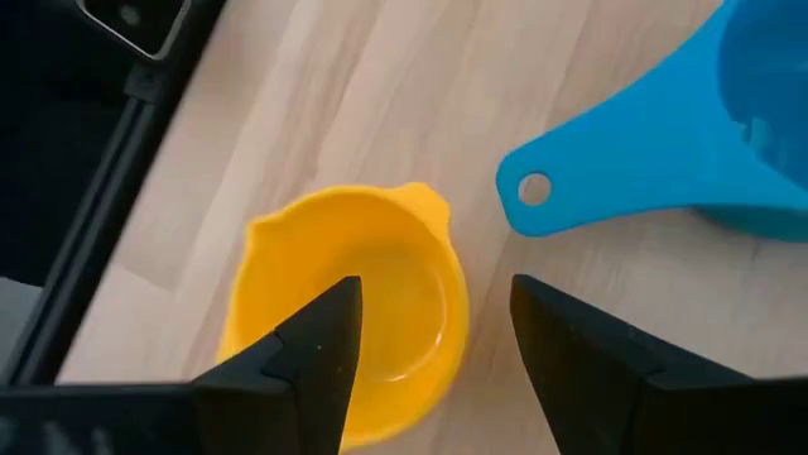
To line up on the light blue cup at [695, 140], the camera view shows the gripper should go up.
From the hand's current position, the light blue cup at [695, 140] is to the right.
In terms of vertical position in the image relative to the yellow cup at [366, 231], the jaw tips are further down.
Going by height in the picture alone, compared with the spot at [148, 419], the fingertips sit higher.
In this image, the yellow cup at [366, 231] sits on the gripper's left.
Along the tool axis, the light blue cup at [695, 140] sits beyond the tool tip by 1.2 cm.
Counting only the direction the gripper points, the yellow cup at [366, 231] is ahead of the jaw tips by 5.5 cm.
